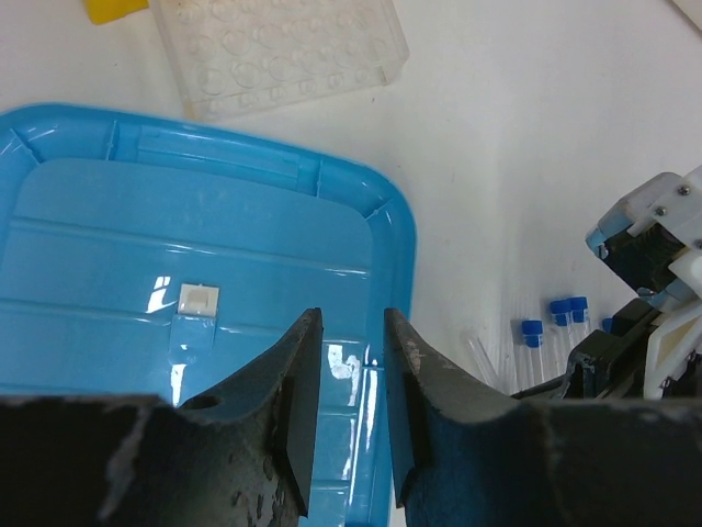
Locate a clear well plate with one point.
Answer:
[273, 49]

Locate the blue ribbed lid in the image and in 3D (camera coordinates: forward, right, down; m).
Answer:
(132, 251), at (0.228, -0.121, -0.006)

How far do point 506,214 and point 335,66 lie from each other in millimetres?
152

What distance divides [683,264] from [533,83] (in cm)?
22.4

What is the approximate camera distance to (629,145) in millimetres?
330

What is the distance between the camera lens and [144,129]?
0.772 ft

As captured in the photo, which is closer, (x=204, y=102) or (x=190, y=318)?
(x=190, y=318)

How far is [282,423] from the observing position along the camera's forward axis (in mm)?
69

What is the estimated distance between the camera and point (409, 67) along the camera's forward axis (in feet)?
0.947

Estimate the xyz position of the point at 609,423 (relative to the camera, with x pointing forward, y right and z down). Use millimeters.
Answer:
(33, 20, 13)

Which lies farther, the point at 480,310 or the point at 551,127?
the point at 551,127

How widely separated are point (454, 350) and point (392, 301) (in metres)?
0.055

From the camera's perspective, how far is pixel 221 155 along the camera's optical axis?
0.803 feet

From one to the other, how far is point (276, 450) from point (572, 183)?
313 mm

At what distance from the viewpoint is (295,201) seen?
0.828ft

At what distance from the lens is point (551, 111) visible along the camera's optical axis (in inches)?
12.36

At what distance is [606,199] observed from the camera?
32.0cm

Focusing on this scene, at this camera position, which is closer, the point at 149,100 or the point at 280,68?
the point at 149,100

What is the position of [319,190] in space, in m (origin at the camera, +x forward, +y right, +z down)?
(0.259, -0.023, -0.044)
